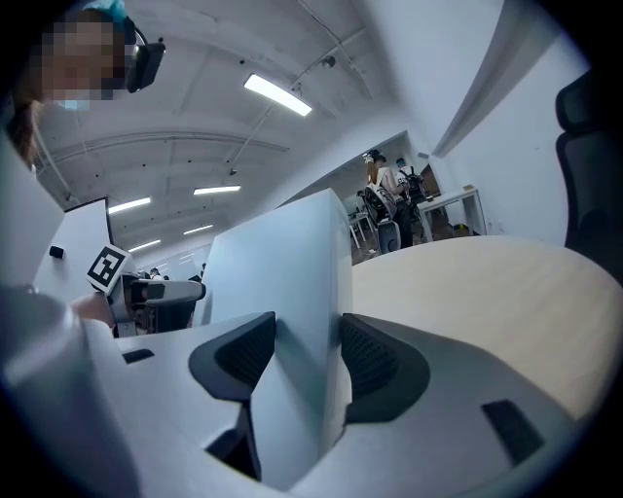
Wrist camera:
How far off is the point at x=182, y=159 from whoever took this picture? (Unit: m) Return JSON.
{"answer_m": 2.455}
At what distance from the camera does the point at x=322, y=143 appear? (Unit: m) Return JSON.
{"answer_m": 3.142}
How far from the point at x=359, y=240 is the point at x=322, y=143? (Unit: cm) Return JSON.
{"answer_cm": 322.1}
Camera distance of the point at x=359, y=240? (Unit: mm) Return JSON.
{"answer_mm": 4853}
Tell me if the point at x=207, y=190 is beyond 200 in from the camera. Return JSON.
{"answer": false}
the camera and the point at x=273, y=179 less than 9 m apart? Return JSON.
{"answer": true}
